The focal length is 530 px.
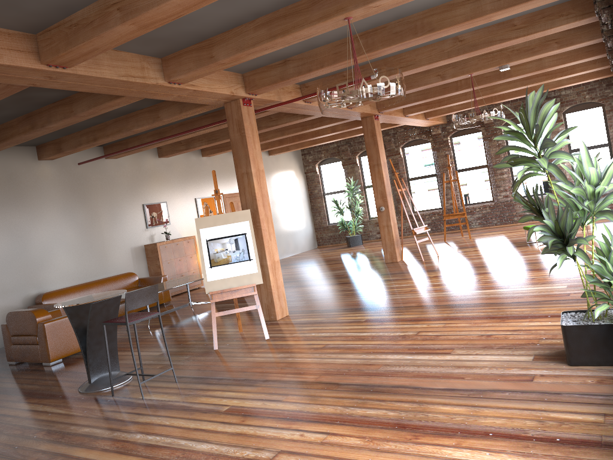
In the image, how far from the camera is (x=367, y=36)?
6189mm

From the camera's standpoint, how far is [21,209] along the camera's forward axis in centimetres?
942

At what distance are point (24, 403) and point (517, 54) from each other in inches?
311

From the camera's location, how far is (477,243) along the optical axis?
466 inches

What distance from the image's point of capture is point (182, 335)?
7329mm

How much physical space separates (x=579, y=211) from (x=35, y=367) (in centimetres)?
662

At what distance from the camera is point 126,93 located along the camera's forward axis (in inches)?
235

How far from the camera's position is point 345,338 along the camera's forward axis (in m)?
5.78

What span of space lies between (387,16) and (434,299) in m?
3.57

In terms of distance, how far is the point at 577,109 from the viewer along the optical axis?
13.4 meters

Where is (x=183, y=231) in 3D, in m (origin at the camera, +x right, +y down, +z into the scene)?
(-2.93, 0.62, 12.63)

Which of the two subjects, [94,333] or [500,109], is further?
[500,109]

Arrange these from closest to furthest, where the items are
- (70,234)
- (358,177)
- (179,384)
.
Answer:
(179,384) → (70,234) → (358,177)

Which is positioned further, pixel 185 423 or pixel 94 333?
pixel 94 333

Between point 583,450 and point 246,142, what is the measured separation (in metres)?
5.45

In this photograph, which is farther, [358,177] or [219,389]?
[358,177]

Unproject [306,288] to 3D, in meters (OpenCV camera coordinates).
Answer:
(0.01, 1.50, 9.59)

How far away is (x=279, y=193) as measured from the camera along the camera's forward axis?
1624 cm

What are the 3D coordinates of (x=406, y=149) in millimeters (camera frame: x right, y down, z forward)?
(3009, -1681, 15912)

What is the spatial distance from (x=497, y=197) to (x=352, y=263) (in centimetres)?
507

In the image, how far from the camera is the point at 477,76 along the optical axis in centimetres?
983

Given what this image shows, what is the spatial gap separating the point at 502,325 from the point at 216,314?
3.21m

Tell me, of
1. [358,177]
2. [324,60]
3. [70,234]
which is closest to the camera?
[324,60]
